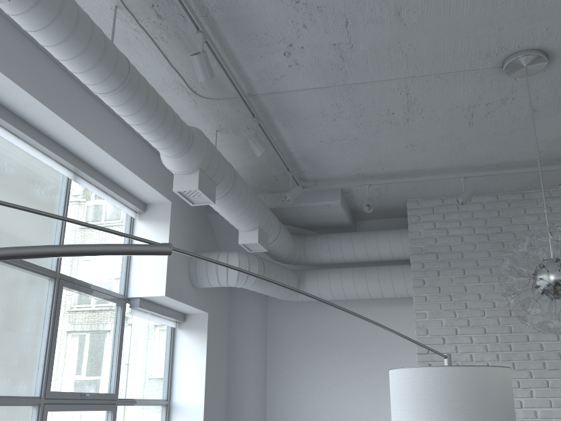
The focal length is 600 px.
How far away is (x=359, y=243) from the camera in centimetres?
580

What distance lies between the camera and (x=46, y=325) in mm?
16189

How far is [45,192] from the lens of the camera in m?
21.7

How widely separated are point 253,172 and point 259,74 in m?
1.59

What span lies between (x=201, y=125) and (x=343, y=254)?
224 centimetres

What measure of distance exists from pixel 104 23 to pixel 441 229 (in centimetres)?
359

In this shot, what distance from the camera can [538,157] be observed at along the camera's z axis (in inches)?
126

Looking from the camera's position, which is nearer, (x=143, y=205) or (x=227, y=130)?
(x=227, y=130)

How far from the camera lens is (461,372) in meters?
1.96

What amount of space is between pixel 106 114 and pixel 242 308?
2.79m

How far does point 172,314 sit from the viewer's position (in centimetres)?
532

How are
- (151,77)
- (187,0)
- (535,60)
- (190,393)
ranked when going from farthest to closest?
(190,393) → (151,77) → (535,60) → (187,0)

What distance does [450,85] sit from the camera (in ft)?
12.0

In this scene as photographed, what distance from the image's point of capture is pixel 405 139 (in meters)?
4.43

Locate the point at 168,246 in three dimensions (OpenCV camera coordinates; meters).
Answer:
(-0.27, 0.09, 1.45)

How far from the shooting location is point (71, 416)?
33.4 m

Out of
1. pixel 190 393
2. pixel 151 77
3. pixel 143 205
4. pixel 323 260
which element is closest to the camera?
pixel 151 77

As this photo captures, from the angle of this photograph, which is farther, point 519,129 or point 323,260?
point 323,260

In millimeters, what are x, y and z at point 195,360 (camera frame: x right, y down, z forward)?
(-765, 1351, 5430)

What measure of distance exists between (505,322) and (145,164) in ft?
10.9

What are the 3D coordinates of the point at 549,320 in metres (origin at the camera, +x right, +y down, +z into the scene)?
(1.31, 0.54, 2.87)

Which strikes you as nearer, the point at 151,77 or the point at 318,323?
the point at 151,77

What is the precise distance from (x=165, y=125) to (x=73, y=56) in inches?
30.3
